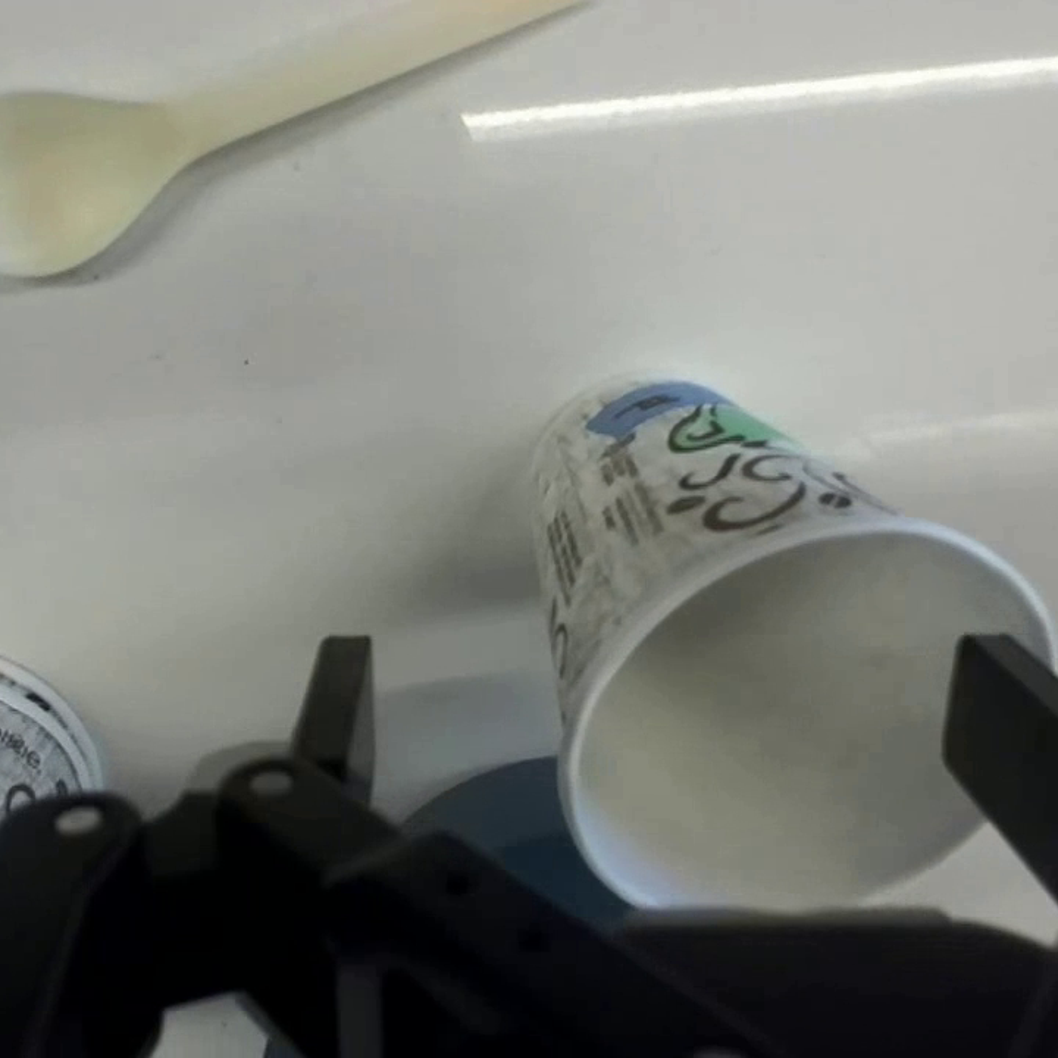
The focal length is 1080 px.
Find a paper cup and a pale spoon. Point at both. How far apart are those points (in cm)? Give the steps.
Paper cup: pixel (761, 604), depth ≈ 23.5 cm
Pale spoon: pixel (50, 163), depth ≈ 22.9 cm
Gap across the image ≈ 17.9 cm
Depth gap = 23.5 - 22.9 = 0.6 cm
Total distance = sqrt(gap across the image^2 + depth gap^2) = sqrt(17.9^2 + 0.6^2) = 17.9 cm
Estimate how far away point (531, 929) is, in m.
0.09
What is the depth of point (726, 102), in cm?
24.5
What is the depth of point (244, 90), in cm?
22.9
